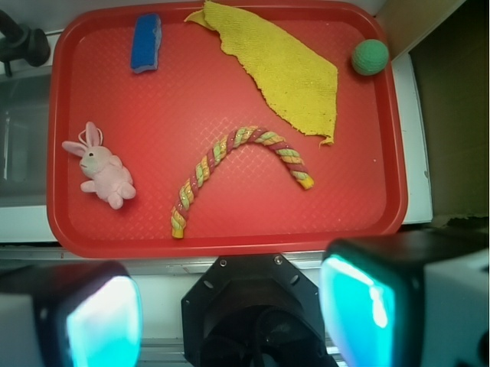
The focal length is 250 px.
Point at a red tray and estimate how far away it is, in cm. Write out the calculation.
Position in the image: (161, 118)
Edge pixels: (49, 135), (398, 120)
Apparent size = √((398 − 49)² + (135 − 120)²) = 349 px
True size ≈ 40.2 cm
Distance = focal length × true size / apparent size = 250 × 40.2 / 349 = 28.8 cm
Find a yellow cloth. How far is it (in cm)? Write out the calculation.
Position in the image: (295, 79)
Edge pixels: (256, 84), (292, 36)
Apparent size = √((292 − 256)² + (84 − 36)²) = 60 px
True size ≈ 7.2 cm
Distance = focal length × true size / apparent size = 250 × 7.2 / 60 = 30.0 cm
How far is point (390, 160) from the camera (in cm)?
28.4
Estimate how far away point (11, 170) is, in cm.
28.9
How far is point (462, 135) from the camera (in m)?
0.245
